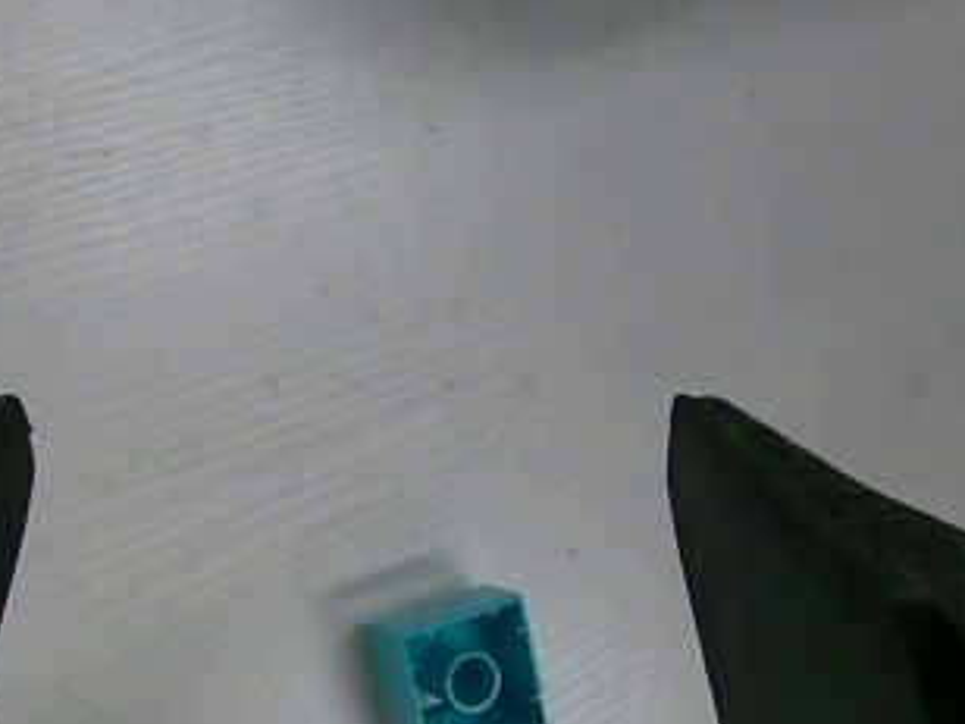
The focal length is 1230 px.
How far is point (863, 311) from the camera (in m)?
0.353
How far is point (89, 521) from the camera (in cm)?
26.6
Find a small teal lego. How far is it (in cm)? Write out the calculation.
Pixel: (452, 662)
Edges: (384, 701), (534, 657)
Apparent size = √((534 − 384)² + (701 − 657)²) = 156 px
Real size ≈ 3.6 cm
Distance = focal length × real size ÷ apparent size = 1230 × 3.6 ÷ 156 = 28.4 cm
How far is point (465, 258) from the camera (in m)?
0.307
